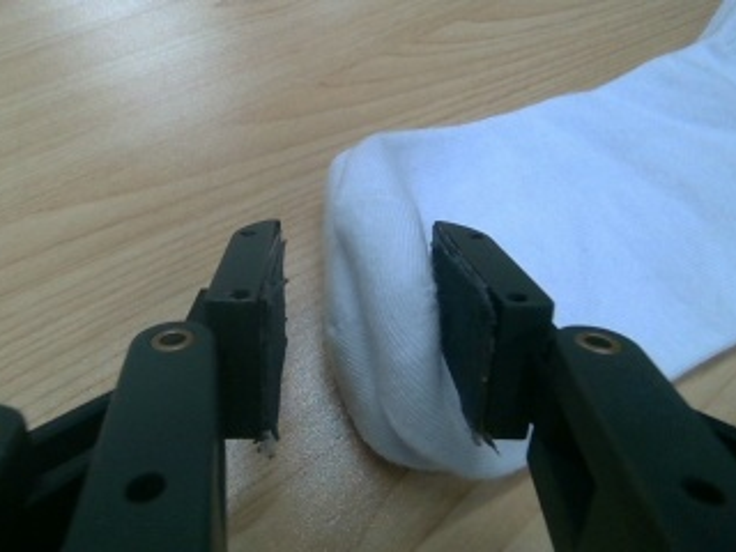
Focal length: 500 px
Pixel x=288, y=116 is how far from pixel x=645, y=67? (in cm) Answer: 11.1cm
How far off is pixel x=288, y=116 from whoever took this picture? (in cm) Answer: 15.2cm
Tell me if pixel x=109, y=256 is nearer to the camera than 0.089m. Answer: no
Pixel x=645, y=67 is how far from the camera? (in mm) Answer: 161mm
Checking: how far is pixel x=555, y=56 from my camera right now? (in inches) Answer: 7.0in
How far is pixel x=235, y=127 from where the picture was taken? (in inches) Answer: 5.8in
